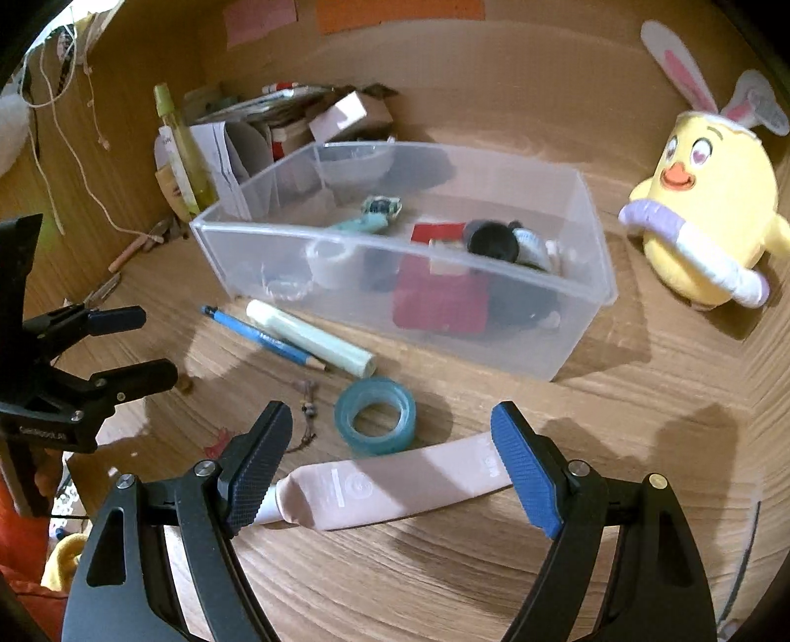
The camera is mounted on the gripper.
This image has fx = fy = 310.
**Question:** will need to grip the blue tape roll @ (x=371, y=391), how wide is it
I need it in inches.
**Answer:** 1.6 inches

**Question:** Would you say the blue tape roll @ (x=371, y=391) or the pink tube is farther from the camera?
**Answer:** The blue tape roll

**Question:** What's the straight distance from the pink tube @ (x=349, y=493) over to the blue tape roll @ (x=371, y=391)? I need it in inches.
**Answer:** 2.1 inches

